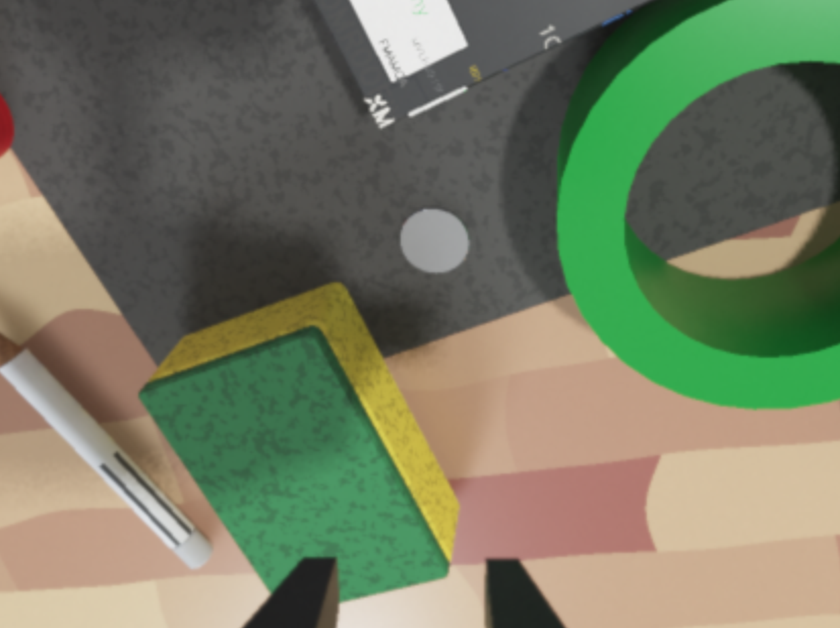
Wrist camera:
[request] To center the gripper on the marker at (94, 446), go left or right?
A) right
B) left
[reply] B)
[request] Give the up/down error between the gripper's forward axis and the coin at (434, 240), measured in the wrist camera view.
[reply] Up: 0.8 centimetres
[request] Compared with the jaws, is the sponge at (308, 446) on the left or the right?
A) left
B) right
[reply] A)
